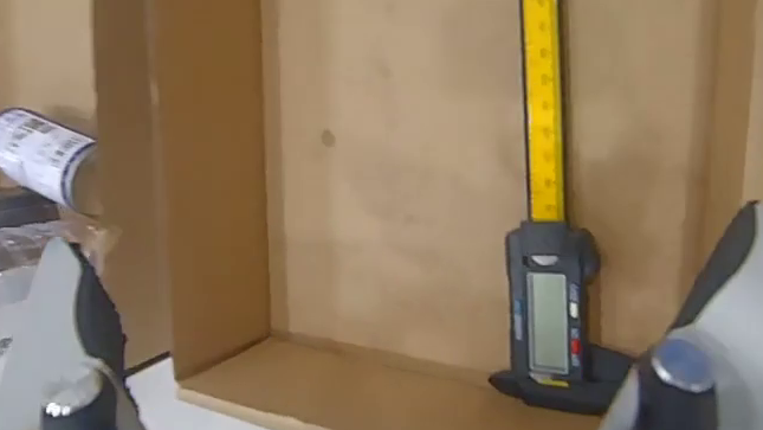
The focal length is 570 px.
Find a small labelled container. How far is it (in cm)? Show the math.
Pixel: (37, 152)
Endpoints: (31, 188), (60, 125)
Size in the image = √((60 − 31)² + (188 − 125)²) = 69 px
Real size ≈ 4.0 cm
Depth = focal length × real size / size in the image = 570 × 4.0 / 69 = 33.0 cm
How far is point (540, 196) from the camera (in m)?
0.224
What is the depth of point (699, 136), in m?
0.203
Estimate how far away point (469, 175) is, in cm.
24.5
